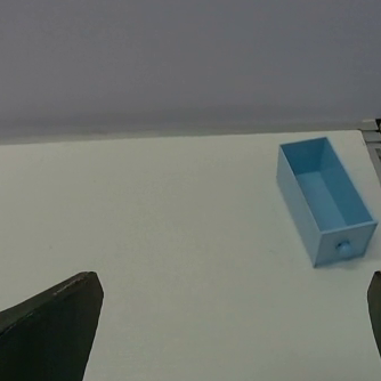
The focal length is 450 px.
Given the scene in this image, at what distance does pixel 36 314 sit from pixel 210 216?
0.539m

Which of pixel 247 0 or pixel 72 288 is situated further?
pixel 247 0

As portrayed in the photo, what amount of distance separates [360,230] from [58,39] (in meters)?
0.493

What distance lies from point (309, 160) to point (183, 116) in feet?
0.785

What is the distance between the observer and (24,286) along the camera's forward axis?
1.919 ft

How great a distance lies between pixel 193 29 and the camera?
0.658m

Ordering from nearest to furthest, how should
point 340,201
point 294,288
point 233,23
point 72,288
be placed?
point 72,288
point 294,288
point 340,201
point 233,23

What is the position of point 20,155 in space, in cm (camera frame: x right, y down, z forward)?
(-27.4, -5.5, 75.6)

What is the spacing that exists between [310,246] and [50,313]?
492 mm

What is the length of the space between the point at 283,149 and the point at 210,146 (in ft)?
0.482

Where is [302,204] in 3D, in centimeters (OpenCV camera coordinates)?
(14.6, 1.9, 57.5)

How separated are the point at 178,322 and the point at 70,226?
8.61 inches

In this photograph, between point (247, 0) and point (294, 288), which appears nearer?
point (294, 288)

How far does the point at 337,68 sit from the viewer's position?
2.307 feet

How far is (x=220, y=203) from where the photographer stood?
655 millimetres

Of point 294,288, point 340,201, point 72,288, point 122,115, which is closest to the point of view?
point 72,288

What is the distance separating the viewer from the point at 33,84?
73.1 cm

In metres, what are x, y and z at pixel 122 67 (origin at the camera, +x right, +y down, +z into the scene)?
(-0.101, -0.185, 0.706)

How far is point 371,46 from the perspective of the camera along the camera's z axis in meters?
0.673

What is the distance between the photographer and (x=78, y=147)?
2.487 ft

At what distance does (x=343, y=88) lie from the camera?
0.731 m

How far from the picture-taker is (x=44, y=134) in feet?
2.609
